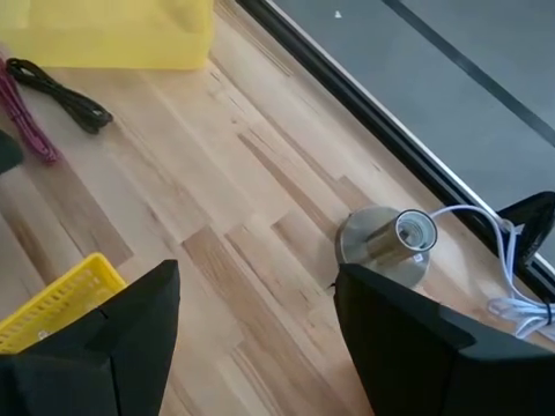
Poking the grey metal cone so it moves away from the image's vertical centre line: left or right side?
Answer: left
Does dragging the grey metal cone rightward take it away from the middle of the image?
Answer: yes
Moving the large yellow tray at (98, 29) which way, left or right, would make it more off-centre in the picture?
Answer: left
